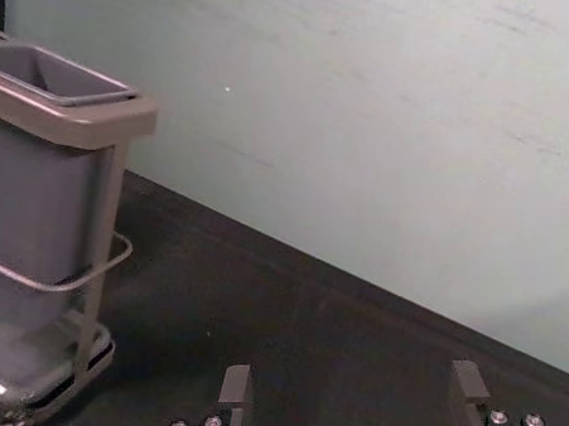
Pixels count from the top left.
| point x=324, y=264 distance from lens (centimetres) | 46.8 |
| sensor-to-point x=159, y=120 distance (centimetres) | 84.7 |
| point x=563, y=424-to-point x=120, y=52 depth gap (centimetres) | 46.6 |
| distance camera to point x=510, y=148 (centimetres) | 66.6 |
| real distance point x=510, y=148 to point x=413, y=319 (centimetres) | 36.5 |
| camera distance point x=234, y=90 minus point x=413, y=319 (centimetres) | 35.8 |
